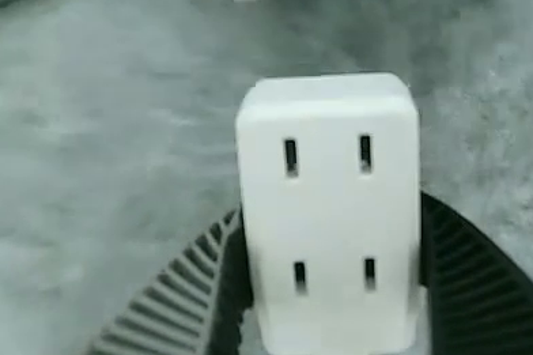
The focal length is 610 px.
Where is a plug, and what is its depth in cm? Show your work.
Pixel: (325, 143)
Opposite edges: (245, 229), (419, 221)
Apparent span = √((419 - 245)² + (229 - 221)²) = 174 px
Real span ≈ 3.0 cm
Depth = focal length · real span / apparent span = 610 · 3.0 / 174 = 10.5 cm
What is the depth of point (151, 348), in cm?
8.3
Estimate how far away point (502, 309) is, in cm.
8.8
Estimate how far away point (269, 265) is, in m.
0.109
